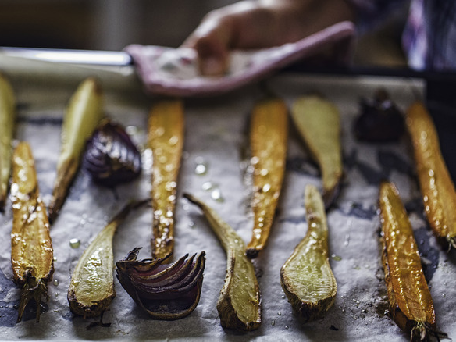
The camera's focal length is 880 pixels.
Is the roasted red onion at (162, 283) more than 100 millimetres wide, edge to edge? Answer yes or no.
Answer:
no
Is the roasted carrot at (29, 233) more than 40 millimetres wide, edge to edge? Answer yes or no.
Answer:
no
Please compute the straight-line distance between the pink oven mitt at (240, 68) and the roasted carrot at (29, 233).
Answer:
255 millimetres or so.
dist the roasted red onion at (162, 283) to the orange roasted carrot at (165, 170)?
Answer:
Around 128 millimetres.
